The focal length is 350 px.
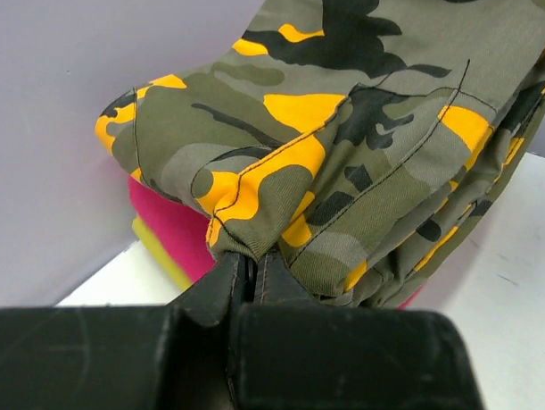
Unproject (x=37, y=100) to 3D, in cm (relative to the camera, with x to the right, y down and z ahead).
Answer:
(-17.5, -7.8, 25.8)

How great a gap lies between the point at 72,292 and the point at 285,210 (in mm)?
314

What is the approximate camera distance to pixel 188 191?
0.182m

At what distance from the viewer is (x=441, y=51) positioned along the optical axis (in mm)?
215

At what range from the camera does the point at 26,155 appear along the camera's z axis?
10.60 inches

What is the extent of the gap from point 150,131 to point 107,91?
102 mm

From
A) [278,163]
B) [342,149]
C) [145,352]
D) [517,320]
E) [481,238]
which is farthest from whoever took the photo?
[481,238]

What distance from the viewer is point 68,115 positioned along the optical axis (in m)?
0.280

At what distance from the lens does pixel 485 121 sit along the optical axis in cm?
17.5

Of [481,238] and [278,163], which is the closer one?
[278,163]

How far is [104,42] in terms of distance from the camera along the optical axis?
27.5cm

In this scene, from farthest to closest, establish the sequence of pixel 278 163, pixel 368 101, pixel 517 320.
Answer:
pixel 517 320 → pixel 368 101 → pixel 278 163

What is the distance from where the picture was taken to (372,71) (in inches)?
9.39

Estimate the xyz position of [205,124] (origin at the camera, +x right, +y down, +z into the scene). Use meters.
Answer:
(-0.043, -0.051, 0.223)

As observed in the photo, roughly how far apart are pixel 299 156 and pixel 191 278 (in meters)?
0.175

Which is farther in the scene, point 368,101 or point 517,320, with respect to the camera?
point 517,320

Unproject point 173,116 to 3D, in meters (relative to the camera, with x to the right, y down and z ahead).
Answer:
(-0.065, -0.058, 0.230)

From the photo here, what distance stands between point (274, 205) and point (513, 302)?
273mm

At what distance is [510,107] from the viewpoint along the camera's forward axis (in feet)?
0.672

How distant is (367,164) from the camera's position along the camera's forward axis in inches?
6.64

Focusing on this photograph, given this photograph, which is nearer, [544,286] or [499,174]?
[499,174]

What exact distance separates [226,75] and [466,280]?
0.277m

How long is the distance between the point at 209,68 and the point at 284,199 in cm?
21.4
